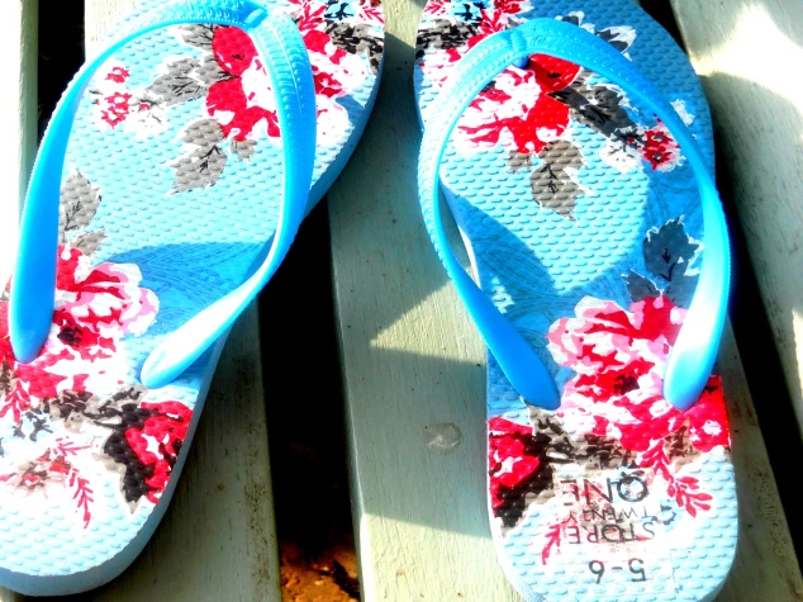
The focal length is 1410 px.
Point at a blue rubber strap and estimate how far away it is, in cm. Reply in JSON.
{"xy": [635, 84], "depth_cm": 45.7}
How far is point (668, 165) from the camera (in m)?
0.524
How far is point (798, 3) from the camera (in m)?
0.541
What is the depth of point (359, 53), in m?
0.540
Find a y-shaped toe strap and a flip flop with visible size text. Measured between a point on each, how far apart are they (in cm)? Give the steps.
Y-shaped toe strap: pixel (51, 166), depth ≈ 47.8 cm
Flip flop with visible size text: pixel (148, 256), depth ≈ 50.2 cm
Gap across the image ≈ 4.3 cm
Depth gap = 50.2 - 47.8 = 2.4 cm
Total distance = √(gap across the image² + depth gap²) = √(4.3² + 2.4²) = 4.9 cm
